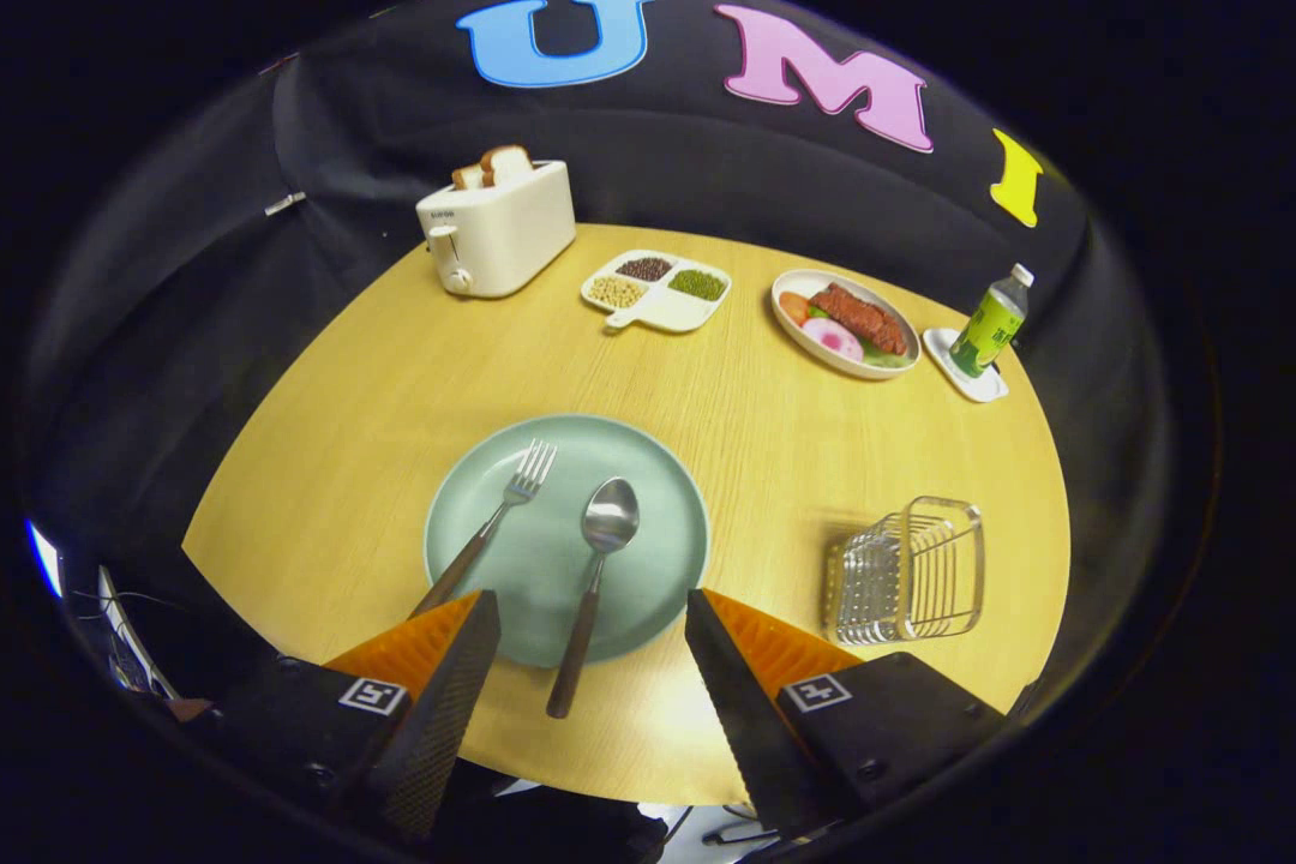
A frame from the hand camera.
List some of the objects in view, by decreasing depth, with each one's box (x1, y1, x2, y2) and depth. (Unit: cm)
- white divided dish: [772, 269, 922, 380], 44.8 cm
- white divided dish: [580, 250, 732, 332], 42.1 cm
- white toaster: [416, 161, 576, 298], 38.5 cm
- brown meat: [810, 283, 907, 355], 36.6 cm
- bread slice: [480, 144, 533, 186], 36.0 cm
- silver fork: [409, 439, 557, 618], 31.3 cm
- silver spoon: [547, 476, 640, 719], 28.5 cm
- green plate: [424, 414, 709, 668], 27.3 cm

